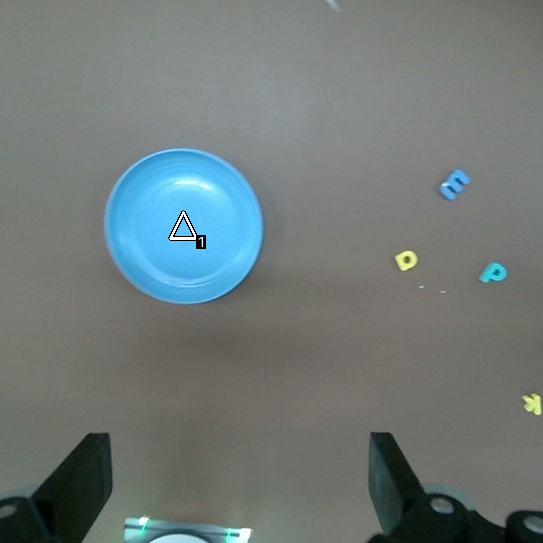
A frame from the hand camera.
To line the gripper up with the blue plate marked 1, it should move 102 mm to the left and 92 mm up.
